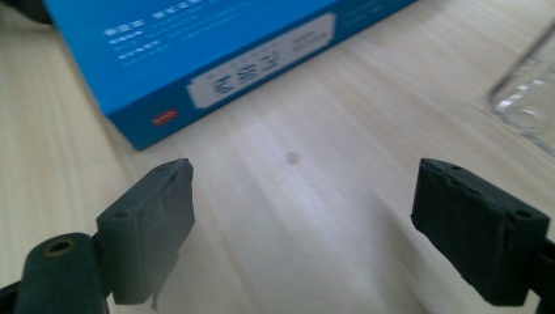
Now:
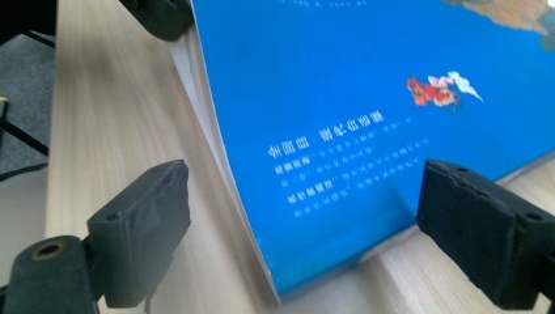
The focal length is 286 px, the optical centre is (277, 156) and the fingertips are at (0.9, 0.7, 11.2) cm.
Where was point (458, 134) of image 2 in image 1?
out of view
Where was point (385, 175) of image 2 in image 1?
[205, 29]
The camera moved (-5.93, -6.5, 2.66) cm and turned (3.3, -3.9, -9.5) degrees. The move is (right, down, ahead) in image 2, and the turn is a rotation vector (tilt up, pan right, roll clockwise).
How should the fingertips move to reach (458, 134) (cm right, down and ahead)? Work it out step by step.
Same point in image 1: out of view, so can't triangulate
Depth by eye ~ 12.4 cm
Right of the camera ~ 8.0 cm
Down from the camera ~ -1.0 cm
From the fingertips = (right, down, depth) - fingertips = (8.0, -1.0, 12.4) - (0.9, 0.7, 11.2) = (7.1, -1.7, 1.2) cm
Would closing now pinch that exact spot? no
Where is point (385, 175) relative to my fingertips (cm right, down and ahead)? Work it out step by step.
Same point in image 1: (205, 29)
Lens distortion: small
With the camera's turn undone = (205, 29) rotated by (-3.3, 3.9, 9.5) degrees = (246, 41)
Parallax in x = 246 - 385 = -139 px
Pixels from centre = 246 - 277 = -31 px
Depth = (focal length * move right - pixels from centre * move ahead) / parallax = (286 * (-5.93) - (-31) * 2.66) / (-139) = (-1695.98 - (-82.46)) / (-139) = -1613.52 / (-139) = 11.6 cm
Right of the camera = (x - centre x) * depth / focal length = (385 - 277) * 11.6 / 286 = 4.4 cm
Down from the camera = (y - centre y) * depth / focal length = (175 - 156) * 11.6 / 286 = 0.8 cm
From the fingertips = (right, down, depth) - fingertips = (4.4, 0.8, 11.6) - (0.9, 0.7, 11.2) = (3.5, 0.1, 0.4) cm
Would closing now pinch that exact spot? maybe
